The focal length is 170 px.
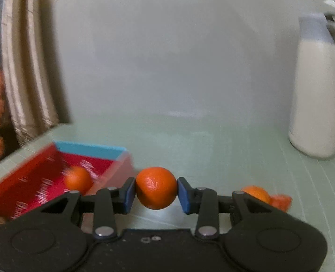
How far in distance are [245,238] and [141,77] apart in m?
0.458

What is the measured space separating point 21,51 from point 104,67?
38.3 centimetres

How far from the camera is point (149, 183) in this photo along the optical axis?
116 mm

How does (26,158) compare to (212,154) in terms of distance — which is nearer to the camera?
(212,154)

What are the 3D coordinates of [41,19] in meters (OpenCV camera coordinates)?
(-0.526, -0.506, 0.476)

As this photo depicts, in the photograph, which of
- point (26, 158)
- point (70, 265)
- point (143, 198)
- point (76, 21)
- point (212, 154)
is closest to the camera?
point (70, 265)

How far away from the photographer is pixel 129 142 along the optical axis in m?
0.378

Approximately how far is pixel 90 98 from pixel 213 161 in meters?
0.465

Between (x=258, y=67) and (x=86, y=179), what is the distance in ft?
1.325

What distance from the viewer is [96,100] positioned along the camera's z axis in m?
0.543

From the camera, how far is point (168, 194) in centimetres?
11.6

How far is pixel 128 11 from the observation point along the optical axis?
1.251 ft

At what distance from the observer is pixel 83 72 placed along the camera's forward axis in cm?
51.5

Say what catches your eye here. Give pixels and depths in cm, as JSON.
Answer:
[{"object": "red box", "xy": [32, 187], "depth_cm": 21.8}, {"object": "orange", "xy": [156, 188], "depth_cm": 11.4}]

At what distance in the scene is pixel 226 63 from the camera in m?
0.361

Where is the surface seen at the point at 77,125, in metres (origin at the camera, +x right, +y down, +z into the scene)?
(-0.301, -0.038, 0.534)

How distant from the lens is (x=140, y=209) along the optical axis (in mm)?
204

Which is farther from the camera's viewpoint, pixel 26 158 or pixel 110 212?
pixel 26 158
